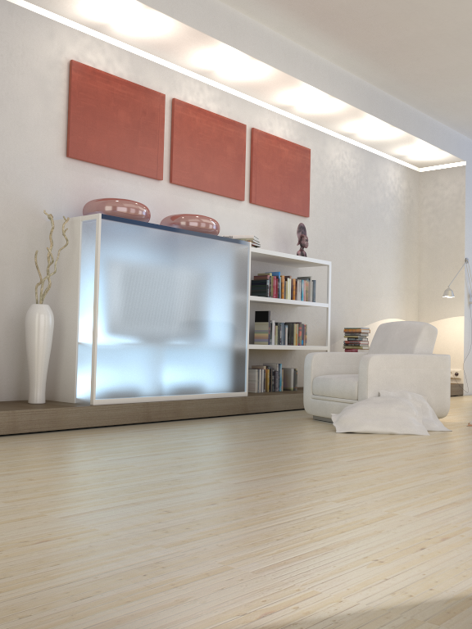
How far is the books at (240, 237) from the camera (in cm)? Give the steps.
Edges: (222, 236), (257, 237)
Actual size ~ 34.3 cm
Size in pixels = sqrt((257 - 222)**2 + (237 - 236)**2) = 35 px
Focal length ~ 730 px
Depth = focal length * actual size / size in pixels = 730 * 34.3 / 35 = 715.4 cm
